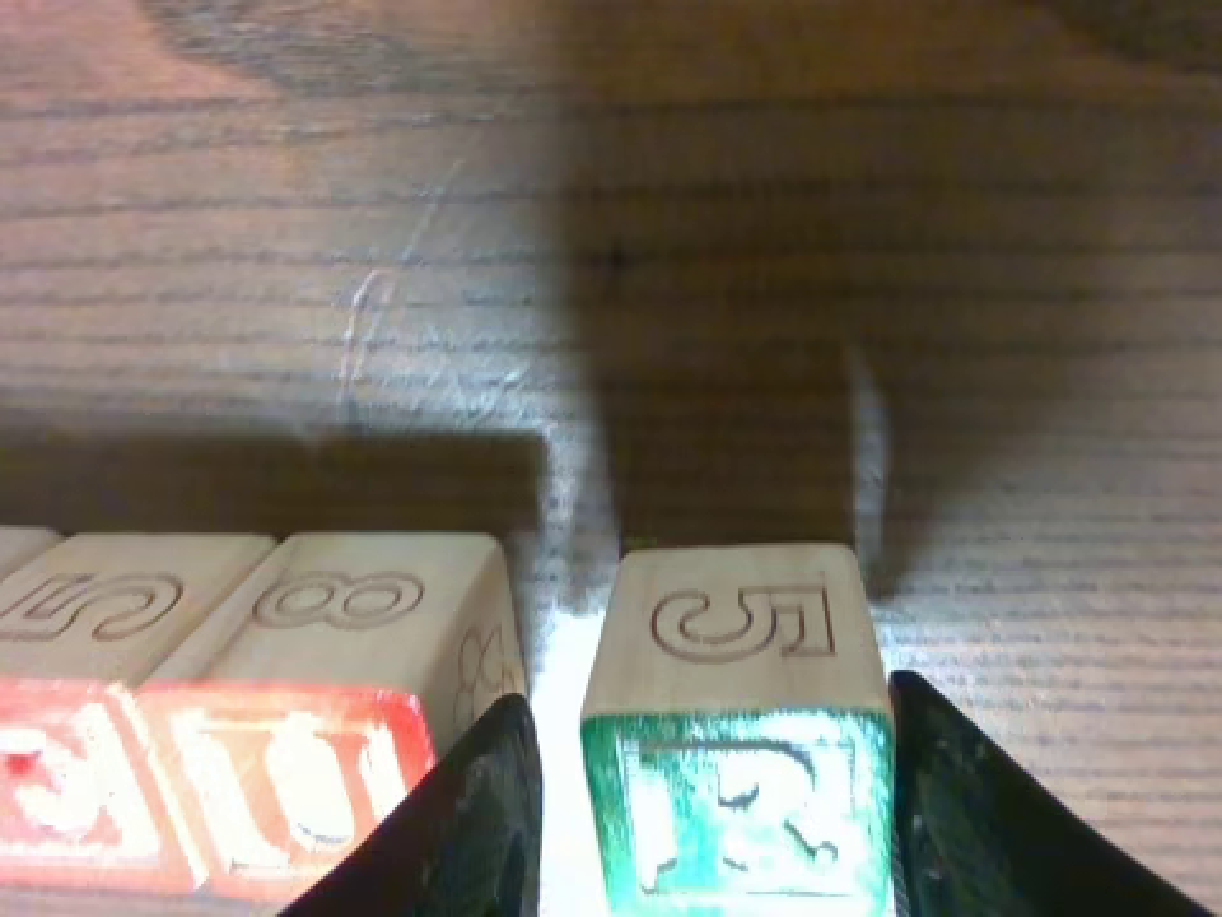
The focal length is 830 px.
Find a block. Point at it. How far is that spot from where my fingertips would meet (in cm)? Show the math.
Where the fingertips would meet: pixel (688, 758), depth ≈ 9.5 cm
Block: pixel (739, 734), depth ≈ 7.8 cm
Ahead = object depth - fingertip depth = 7.8 - 9.5 = -1.7 cm
Right of the fingertips ≈ 0.5 cm
Down from the fingertips ≈ -0.8 cm
Total distance = √(ahead² + right² + down²) = √((-1.7)² + 0.5² + (-0.8)²) = 1.9 cm
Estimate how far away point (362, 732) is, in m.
0.081
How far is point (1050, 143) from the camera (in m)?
0.083
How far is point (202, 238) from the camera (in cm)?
9.3
